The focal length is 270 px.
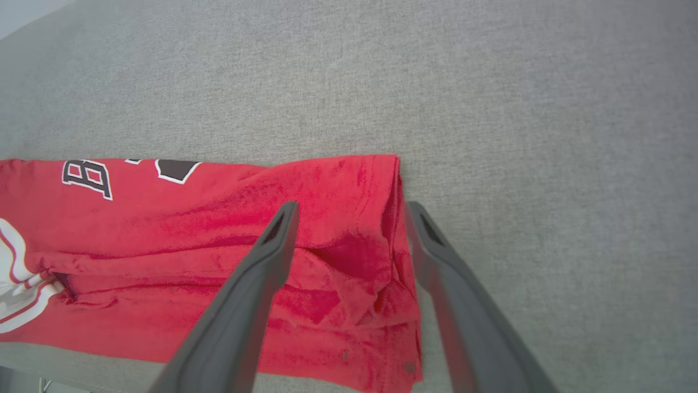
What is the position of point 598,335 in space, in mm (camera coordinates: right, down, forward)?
(134, 76, 134)

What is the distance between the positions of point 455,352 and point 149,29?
15.07 inches

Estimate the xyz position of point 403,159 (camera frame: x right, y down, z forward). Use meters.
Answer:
(0.036, -0.022, 0.171)

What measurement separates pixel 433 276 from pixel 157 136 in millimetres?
245

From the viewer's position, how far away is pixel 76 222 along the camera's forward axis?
8.54 inches

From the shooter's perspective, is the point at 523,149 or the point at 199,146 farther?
the point at 199,146

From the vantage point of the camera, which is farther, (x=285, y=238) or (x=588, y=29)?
(x=588, y=29)

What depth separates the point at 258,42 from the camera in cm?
22.4

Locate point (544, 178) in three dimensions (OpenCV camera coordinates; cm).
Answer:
(11.4, -0.9, 15.2)

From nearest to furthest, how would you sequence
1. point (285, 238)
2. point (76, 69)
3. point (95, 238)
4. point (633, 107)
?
point (285, 238) → point (633, 107) → point (95, 238) → point (76, 69)

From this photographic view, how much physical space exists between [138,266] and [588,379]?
28.8 cm

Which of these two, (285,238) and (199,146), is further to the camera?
(199,146)

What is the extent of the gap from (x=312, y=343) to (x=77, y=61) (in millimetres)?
406

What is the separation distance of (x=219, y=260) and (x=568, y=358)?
0.691ft

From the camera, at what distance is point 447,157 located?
0.166 meters

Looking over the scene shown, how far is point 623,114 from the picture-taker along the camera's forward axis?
151mm

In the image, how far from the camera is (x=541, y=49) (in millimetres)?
170

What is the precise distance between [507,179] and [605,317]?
8.9 cm

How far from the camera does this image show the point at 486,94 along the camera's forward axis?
0.557 feet

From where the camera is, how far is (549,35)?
6.75 inches

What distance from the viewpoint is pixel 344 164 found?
156 millimetres

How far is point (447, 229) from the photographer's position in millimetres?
158

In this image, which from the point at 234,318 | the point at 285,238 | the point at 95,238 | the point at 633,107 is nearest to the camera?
the point at 234,318
